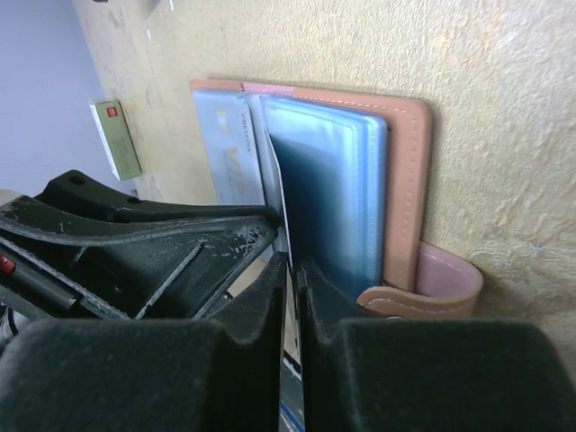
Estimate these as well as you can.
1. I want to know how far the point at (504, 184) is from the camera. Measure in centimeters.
8.0 centimeters
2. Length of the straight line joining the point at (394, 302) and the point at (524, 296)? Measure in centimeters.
3.1 centimeters
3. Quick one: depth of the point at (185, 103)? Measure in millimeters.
251 millimeters
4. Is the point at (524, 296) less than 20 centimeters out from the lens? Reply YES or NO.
YES
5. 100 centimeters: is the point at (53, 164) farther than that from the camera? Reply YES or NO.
NO
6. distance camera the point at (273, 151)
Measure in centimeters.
14.5 centimeters
